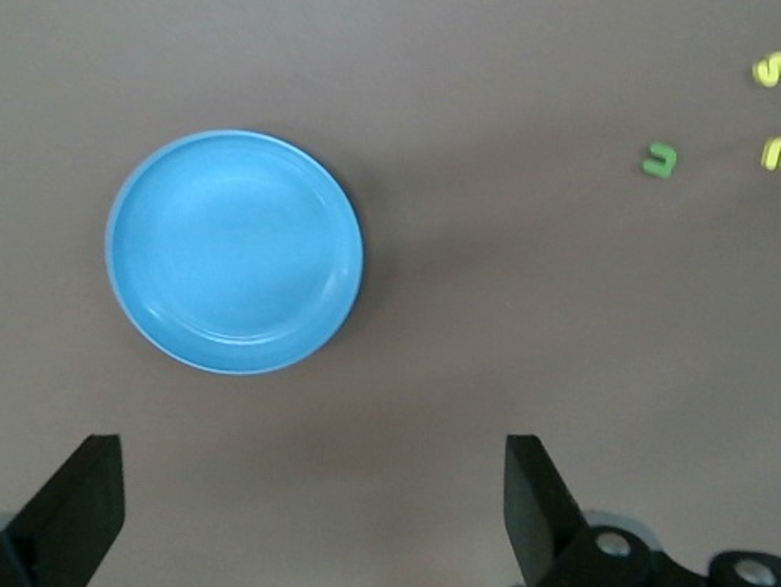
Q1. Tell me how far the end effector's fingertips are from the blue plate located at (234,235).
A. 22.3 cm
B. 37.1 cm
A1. B. 37.1 cm

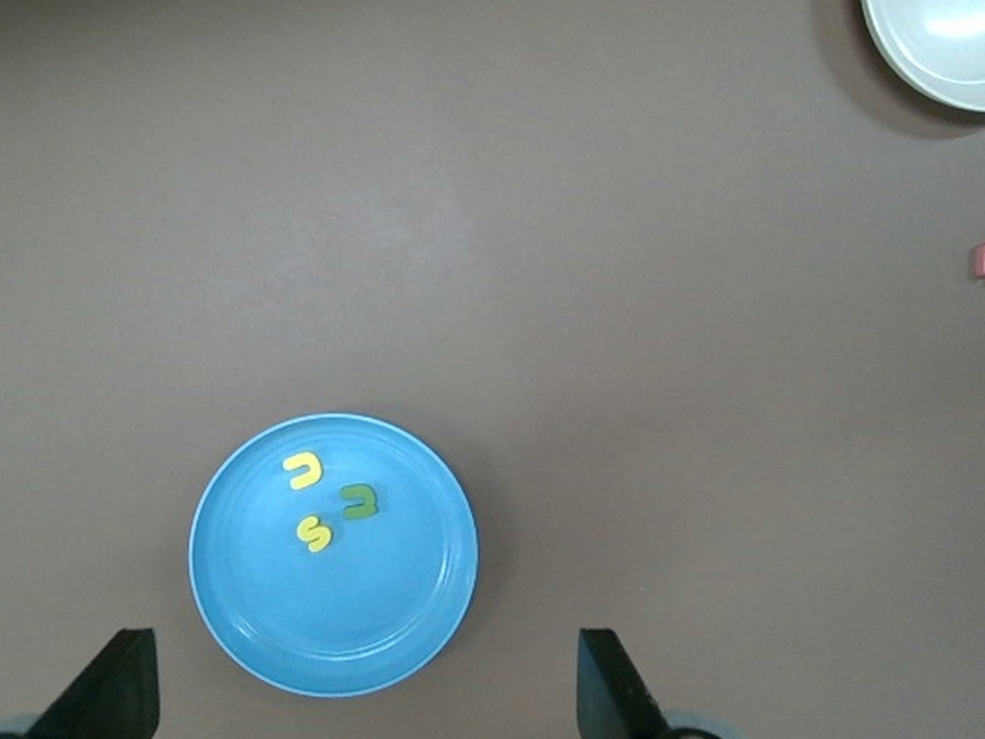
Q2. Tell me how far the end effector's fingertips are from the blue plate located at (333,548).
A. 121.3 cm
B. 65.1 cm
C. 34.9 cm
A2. C. 34.9 cm

